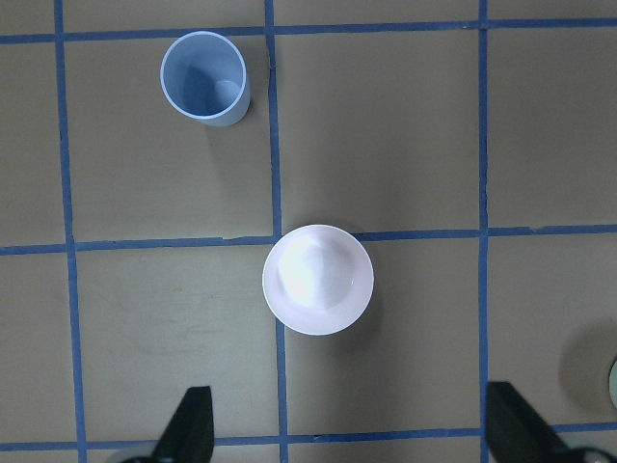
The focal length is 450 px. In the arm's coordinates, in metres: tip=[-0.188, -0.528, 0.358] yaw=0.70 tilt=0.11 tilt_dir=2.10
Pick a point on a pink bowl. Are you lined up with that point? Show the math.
Pink bowl: at (318, 280)
Spot straight below the gripper: (319, 281)
Offset right in the image ≈ -0.001 m
Offset up in the image ≈ 0.002 m
Image right, in the arm's axes = (cos(yaw), sin(yaw)) = (cos(0.70), sin(0.70)) = (0.765, 0.644)
Image up, in the arm's axes = (-sin(yaw), cos(yaw)) = (-0.644, 0.765)
Move = offset right · image right + offset up · image up = -0.001 · (0.765, 0.644) + 0.002 · (-0.644, 0.765) = (-0.002, 0.001) m
New position = tip + move = (-0.188, -0.528) + (-0.002, 0.001) = (-0.190, -0.527) m
Length of the move = √((-0.002)² + 0.001²) = 0.002 m
Lined up (within 0.02 m)? 0.002 < 0.02, so yes
